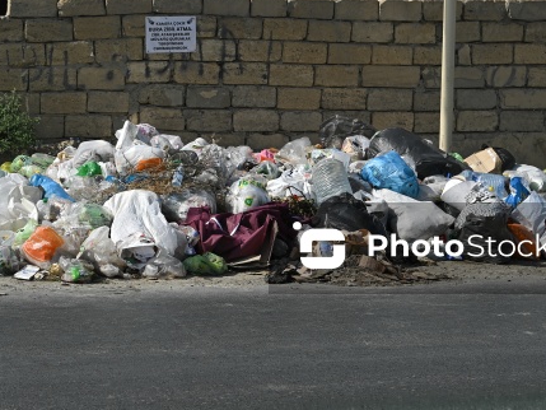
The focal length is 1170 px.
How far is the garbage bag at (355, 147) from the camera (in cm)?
1135.2
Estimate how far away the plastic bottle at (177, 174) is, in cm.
996.9
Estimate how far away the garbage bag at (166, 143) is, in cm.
1114.8
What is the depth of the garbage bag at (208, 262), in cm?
897.7
